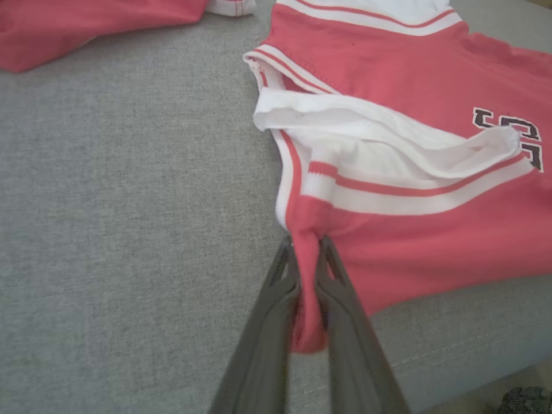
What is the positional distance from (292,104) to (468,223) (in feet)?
0.356

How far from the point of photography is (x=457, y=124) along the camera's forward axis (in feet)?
0.599

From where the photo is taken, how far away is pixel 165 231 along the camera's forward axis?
0.134 meters

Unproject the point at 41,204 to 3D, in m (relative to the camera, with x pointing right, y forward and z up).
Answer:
(-0.103, 0.131, 0.001)

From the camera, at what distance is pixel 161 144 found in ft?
0.496

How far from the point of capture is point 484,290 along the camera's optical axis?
0.493ft

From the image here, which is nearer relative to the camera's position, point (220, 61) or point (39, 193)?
point (39, 193)

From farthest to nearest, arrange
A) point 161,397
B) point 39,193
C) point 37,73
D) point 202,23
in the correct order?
1. point 202,23
2. point 37,73
3. point 39,193
4. point 161,397

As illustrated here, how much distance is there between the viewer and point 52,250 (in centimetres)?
12.5

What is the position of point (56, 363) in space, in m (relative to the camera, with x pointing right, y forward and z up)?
(-0.085, 0.111, -0.060)

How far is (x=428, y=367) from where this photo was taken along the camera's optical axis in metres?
0.132

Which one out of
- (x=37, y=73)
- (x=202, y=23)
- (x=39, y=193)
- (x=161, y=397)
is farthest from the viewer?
(x=202, y=23)

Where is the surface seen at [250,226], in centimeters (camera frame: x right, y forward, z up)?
(-1.2, 14.0, -1.0)

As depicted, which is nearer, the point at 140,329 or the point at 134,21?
the point at 140,329

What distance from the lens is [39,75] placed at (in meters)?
0.160

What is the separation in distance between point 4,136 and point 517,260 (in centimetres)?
26.1

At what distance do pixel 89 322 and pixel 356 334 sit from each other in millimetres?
109

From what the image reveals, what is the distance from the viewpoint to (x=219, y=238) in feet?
0.446

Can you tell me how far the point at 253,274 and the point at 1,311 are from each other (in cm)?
10.0

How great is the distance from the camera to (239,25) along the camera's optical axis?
0.666 ft

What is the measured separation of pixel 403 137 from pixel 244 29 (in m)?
0.139

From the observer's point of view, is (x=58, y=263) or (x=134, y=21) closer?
(x=58, y=263)

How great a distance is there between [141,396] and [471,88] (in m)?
0.283
